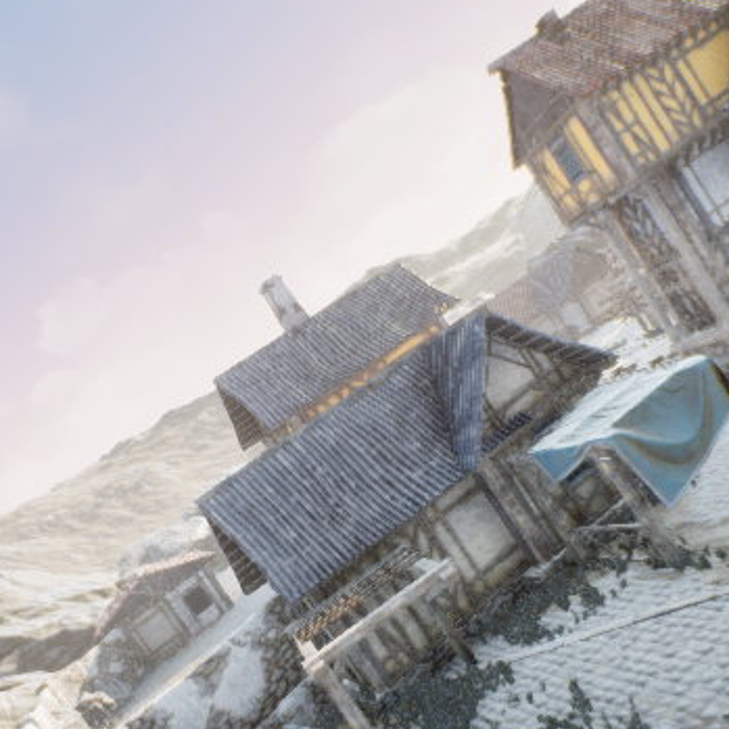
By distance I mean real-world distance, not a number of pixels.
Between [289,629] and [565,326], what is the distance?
149 ft

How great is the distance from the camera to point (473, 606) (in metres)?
15.8

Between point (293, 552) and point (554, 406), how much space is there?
24.8 ft

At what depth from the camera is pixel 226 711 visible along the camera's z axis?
15.4 m

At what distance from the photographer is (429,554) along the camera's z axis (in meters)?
15.8

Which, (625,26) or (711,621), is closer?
(711,621)

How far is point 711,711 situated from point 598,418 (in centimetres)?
683

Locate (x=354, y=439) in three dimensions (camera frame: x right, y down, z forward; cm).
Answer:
(-34, 206, 1727)

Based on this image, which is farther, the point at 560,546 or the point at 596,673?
the point at 560,546

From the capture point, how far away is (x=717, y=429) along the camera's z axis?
14.3m

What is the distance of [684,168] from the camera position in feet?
82.3

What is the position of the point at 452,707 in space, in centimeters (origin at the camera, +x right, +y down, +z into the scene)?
(173, 680, 1254)

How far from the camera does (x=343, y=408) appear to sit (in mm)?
18100

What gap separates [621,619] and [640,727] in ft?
11.7

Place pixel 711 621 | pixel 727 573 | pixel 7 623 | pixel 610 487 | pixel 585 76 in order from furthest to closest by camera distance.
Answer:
pixel 7 623, pixel 585 76, pixel 610 487, pixel 727 573, pixel 711 621

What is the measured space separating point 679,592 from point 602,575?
95.4 inches

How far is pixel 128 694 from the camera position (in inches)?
1197

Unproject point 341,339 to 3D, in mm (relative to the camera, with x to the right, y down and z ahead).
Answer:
(-1108, -804, 28562)

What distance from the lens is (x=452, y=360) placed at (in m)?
17.7

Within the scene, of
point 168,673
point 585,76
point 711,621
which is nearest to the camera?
point 711,621

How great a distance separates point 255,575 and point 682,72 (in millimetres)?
21045

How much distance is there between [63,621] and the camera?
1684 inches

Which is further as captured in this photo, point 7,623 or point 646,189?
point 7,623
